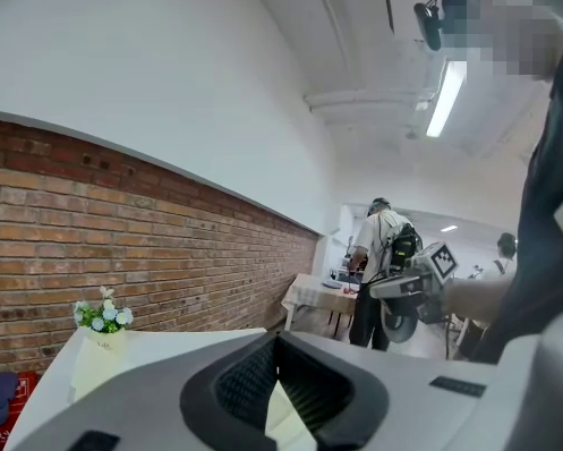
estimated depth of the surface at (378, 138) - 8.8 ft
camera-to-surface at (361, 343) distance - 3.9 ft
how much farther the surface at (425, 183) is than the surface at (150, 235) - 6.4 ft
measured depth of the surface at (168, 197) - 2.5 ft
